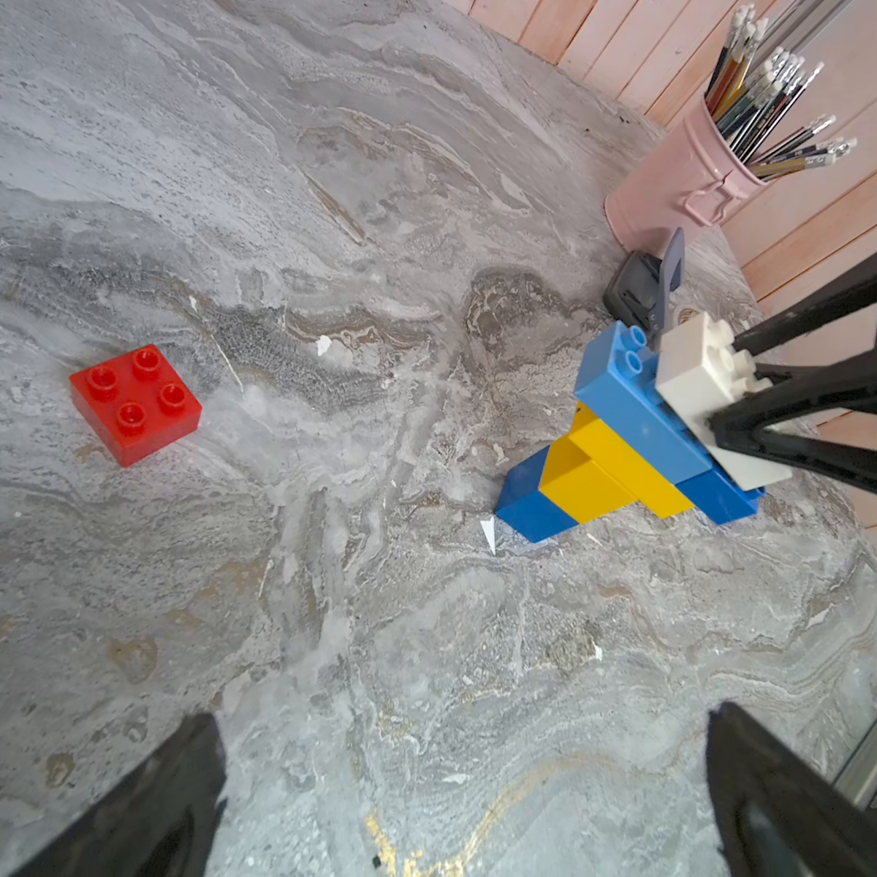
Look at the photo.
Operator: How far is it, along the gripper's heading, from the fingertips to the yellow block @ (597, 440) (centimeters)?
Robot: 12.4 cm
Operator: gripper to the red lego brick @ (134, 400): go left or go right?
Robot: left
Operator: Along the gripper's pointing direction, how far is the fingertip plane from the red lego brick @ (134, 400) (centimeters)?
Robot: 10.9 cm
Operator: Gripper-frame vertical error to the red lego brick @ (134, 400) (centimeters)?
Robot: 2.0 cm up
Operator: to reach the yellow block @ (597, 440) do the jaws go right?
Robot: yes
